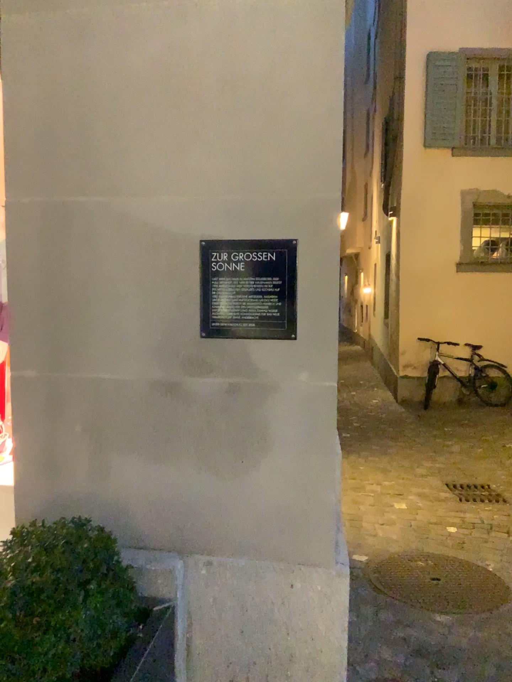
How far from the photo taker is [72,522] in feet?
4.98

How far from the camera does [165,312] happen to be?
5.40ft

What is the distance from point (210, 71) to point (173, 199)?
364 mm

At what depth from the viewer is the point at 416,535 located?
136 inches

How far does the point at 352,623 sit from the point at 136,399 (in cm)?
146

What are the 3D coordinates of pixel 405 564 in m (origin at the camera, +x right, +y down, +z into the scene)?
(0.81, 1.24, 3.03)

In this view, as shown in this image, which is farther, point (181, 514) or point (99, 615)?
point (181, 514)

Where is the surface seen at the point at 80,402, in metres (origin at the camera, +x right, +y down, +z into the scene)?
(-0.53, 0.21, 1.72)

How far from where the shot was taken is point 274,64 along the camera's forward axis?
153 centimetres

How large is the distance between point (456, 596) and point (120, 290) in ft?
7.18

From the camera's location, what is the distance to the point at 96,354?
170 cm

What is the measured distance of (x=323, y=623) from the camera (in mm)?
1642

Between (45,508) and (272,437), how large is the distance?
2.51ft

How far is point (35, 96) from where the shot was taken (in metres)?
1.67

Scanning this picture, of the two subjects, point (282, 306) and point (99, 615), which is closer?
point (99, 615)

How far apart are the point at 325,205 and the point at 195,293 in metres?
0.44

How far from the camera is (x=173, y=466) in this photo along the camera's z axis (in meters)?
1.68

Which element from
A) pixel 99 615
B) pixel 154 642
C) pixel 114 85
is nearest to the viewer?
pixel 99 615

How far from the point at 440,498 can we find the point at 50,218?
11.6ft

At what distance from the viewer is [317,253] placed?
157 centimetres

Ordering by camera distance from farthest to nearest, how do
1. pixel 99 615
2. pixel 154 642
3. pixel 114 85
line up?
pixel 114 85 → pixel 154 642 → pixel 99 615

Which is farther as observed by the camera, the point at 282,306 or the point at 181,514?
the point at 181,514

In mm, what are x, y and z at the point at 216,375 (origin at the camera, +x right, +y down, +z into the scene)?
(-113, 122, 1638)
